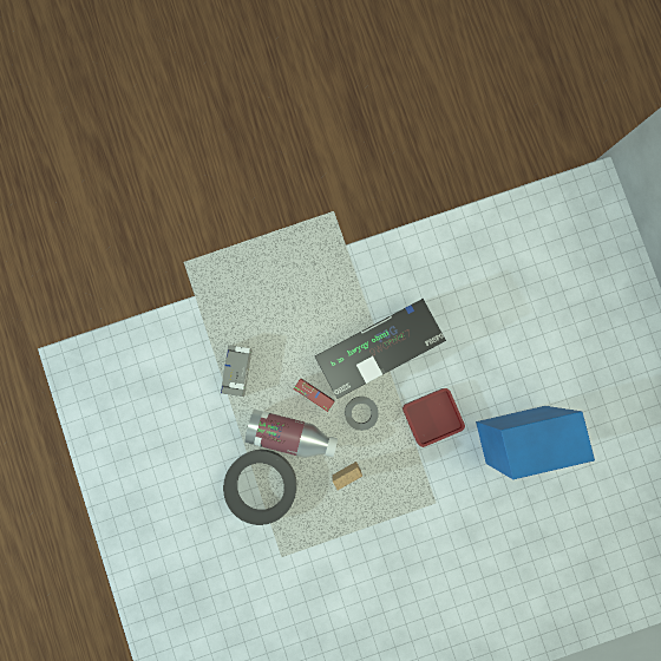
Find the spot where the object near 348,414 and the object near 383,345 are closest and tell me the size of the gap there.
Around 1.3cm.
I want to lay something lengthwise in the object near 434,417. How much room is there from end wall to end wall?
Around 7.1cm.
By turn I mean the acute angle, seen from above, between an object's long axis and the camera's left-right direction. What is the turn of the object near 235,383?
Around 81°.
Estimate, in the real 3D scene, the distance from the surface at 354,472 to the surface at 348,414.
Around 9.5cm.
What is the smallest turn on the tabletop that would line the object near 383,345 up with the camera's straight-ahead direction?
Around 66°.
